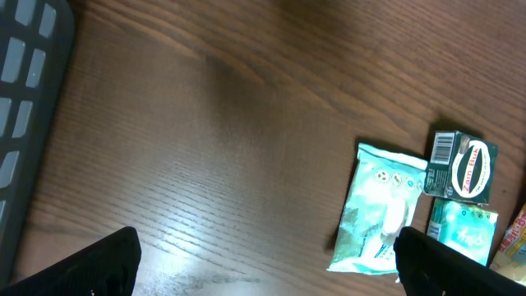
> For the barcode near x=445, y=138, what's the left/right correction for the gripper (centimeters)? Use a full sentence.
With respect to the gripper tips, the lateral displacement of the barcode near x=445, y=138 is 17.6 cm right.
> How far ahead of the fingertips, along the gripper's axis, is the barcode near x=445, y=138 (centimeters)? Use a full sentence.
Projected onto the approach axis, the distance from the fingertips to the barcode near x=445, y=138 comes to 16.5 cm.
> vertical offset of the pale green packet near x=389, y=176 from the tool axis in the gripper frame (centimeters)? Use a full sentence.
The gripper's vertical error to the pale green packet near x=389, y=176, expressed in its own frame, is 5.8 cm down.
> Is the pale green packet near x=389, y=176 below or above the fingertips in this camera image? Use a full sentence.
The pale green packet near x=389, y=176 appears above the fingertips in the camera image.
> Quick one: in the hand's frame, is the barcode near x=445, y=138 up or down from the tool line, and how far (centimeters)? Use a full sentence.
The up/down move of the end effector in its own frame that lines it up with the barcode near x=445, y=138 is 3.2 cm down.
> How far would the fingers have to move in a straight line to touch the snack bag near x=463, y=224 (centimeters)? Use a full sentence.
The Euclidean distance from the gripper fingertips to the snack bag near x=463, y=224 is 25.2 cm.
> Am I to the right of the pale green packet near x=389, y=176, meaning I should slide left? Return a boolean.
False
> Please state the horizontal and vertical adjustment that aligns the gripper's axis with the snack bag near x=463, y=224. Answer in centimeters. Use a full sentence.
The alignment correction needed for the snack bag near x=463, y=224 in the gripper's own frame is 19.1 cm right and 10.5 cm down.
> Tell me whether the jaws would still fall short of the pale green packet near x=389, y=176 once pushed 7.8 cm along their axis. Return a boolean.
True
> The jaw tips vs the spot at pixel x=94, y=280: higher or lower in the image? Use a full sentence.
The jaw tips are higher in the image.
